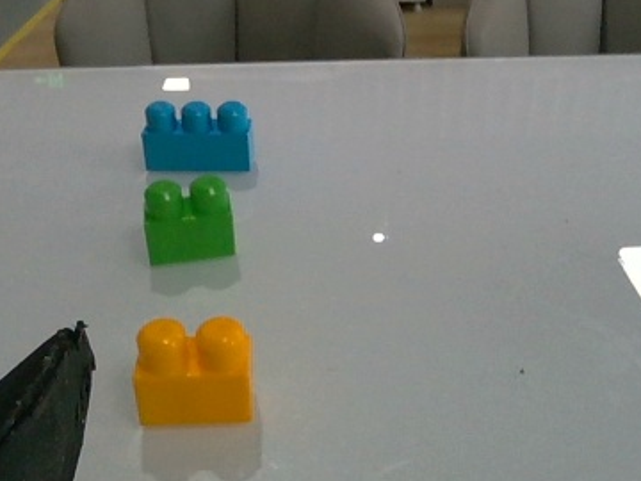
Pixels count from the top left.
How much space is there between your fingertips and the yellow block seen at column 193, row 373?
roughly 29.7 cm

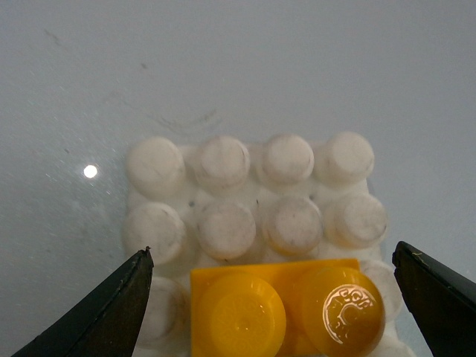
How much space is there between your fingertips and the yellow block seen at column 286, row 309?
roughly 2.3 cm

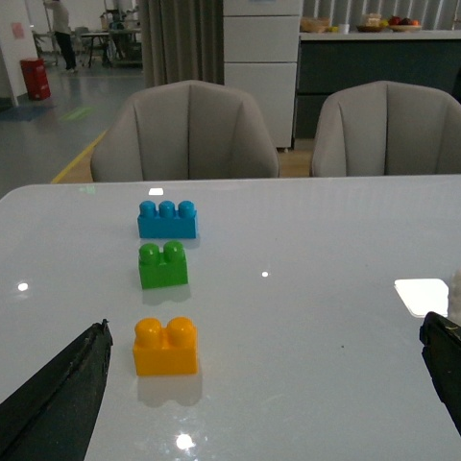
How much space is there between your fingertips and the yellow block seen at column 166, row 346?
roughly 29.7 cm

